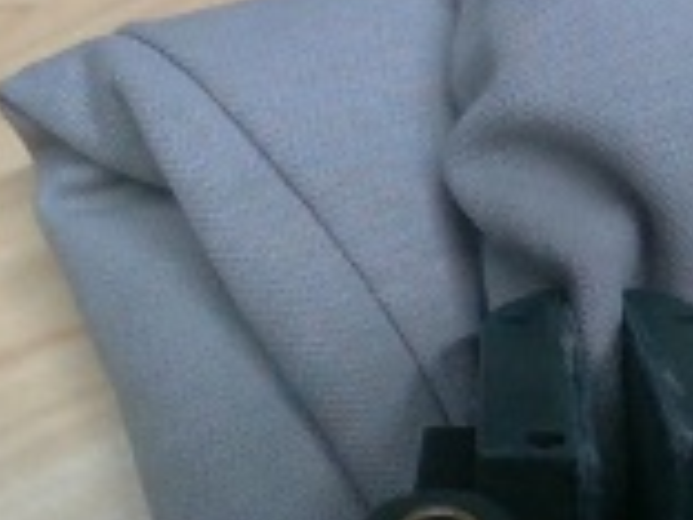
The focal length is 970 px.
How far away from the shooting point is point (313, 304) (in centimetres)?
9.6

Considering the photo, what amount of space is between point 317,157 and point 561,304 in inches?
1.18

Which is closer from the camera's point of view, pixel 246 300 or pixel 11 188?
pixel 246 300

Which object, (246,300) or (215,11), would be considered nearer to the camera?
(246,300)

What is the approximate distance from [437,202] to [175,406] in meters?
0.034

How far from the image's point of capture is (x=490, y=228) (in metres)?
0.098

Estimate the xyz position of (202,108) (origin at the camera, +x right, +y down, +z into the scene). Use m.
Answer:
(-0.015, -0.016, 0.107)

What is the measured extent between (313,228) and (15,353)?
51 millimetres

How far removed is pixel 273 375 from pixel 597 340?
0.033 m

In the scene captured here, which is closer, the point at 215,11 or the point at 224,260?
the point at 224,260

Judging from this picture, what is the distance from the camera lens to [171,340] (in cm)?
10.2

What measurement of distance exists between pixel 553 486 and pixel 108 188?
2.62 inches

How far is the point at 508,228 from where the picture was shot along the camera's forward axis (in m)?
0.097

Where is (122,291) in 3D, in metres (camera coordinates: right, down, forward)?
(-0.023, 0.004, 0.107)

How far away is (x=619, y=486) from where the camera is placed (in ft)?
0.284

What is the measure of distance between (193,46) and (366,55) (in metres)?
0.019

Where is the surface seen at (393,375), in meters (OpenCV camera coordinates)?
(0.005, 0.011, 0.094)

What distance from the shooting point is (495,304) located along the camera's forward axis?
3.89 inches

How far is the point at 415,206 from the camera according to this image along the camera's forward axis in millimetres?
102

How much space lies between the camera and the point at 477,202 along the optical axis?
0.321 feet

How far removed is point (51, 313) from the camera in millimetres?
133

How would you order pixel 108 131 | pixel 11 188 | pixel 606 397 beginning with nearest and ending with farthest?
pixel 606 397
pixel 108 131
pixel 11 188

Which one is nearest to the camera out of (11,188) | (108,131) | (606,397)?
(606,397)
